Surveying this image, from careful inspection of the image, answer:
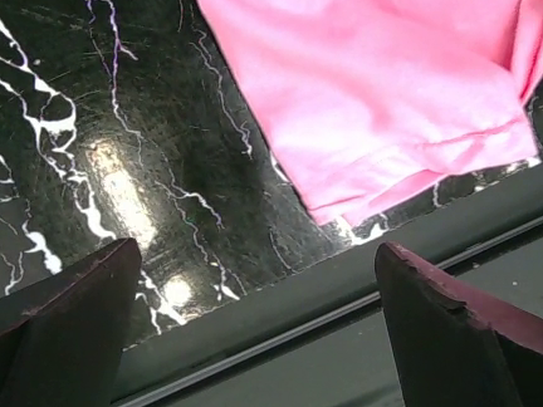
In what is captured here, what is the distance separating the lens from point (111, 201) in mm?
265

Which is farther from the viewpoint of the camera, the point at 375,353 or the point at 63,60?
the point at 375,353

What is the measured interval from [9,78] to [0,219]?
0.246 ft

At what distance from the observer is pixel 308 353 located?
29.7 centimetres

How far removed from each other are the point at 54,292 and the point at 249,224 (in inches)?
7.00

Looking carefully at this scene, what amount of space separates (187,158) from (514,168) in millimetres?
188

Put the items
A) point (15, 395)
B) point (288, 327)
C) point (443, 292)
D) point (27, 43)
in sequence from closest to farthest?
point (15, 395)
point (443, 292)
point (27, 43)
point (288, 327)

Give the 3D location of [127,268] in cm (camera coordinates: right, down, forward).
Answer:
(-4.1, 1.8, 14.0)

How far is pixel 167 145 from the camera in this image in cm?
26.2

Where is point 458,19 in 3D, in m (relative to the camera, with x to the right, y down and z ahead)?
(0.099, -0.098, 0.258)

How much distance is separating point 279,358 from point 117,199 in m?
0.13

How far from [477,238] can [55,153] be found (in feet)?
0.80

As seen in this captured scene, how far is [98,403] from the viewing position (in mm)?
118

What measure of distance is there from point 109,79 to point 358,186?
0.14m

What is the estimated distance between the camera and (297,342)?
29.5 cm

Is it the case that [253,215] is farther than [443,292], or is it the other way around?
[253,215]

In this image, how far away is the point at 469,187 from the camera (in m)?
0.29

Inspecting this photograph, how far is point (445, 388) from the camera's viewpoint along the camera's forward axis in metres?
0.10

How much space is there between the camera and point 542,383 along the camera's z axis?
0.06 m

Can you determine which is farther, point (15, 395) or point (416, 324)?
point (416, 324)

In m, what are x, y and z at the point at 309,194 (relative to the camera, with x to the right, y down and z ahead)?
(0.020, -0.005, 0.261)

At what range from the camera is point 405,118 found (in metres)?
0.24

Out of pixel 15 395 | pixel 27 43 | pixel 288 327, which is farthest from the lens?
pixel 288 327
